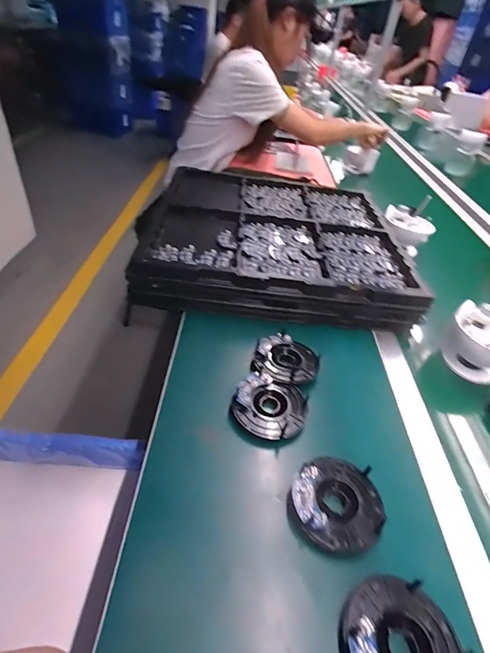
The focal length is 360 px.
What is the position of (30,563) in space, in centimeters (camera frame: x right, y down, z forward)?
(-32.2, 35.6, 54.4)

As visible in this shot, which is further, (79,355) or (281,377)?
(79,355)

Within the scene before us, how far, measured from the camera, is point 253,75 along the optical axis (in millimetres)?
1064

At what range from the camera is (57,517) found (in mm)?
578

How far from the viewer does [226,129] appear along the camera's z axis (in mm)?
1195

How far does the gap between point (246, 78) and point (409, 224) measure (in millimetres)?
648

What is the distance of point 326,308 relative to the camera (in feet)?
2.111

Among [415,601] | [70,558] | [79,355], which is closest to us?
[415,601]

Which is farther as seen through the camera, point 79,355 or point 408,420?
point 79,355

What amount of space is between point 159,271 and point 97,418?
1.225 m

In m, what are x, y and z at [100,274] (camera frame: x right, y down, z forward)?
(-0.728, -0.262, 1.817)

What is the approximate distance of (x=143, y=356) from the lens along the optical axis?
167.5 cm

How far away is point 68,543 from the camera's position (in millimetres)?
572

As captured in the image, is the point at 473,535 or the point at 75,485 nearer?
the point at 473,535

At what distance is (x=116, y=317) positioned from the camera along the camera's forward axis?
67.32 inches

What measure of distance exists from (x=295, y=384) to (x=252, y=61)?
100.9 cm

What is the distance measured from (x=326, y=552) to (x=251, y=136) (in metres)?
1.220

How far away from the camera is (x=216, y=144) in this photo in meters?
1.246

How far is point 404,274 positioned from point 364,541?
0.494 meters

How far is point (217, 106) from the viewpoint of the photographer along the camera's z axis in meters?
1.117

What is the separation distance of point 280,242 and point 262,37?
2.520 ft

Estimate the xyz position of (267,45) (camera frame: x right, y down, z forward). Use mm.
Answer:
(68, -853, 1095)

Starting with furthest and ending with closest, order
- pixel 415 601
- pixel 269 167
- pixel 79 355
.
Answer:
1. pixel 79 355
2. pixel 269 167
3. pixel 415 601
